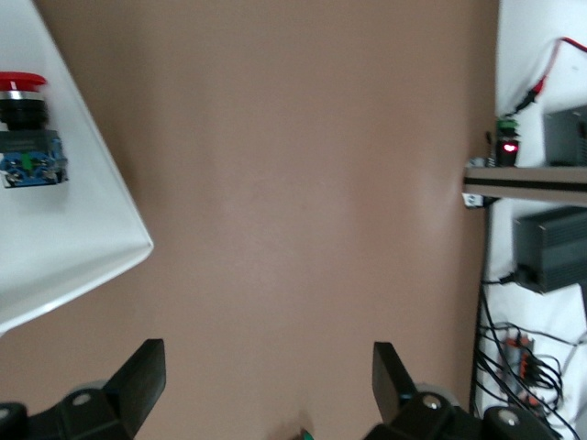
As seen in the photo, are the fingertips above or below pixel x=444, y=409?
above

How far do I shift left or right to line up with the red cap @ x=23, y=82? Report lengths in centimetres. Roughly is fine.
left by 18 cm

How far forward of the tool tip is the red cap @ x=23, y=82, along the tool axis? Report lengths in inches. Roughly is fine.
4 in

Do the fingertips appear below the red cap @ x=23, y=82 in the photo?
yes

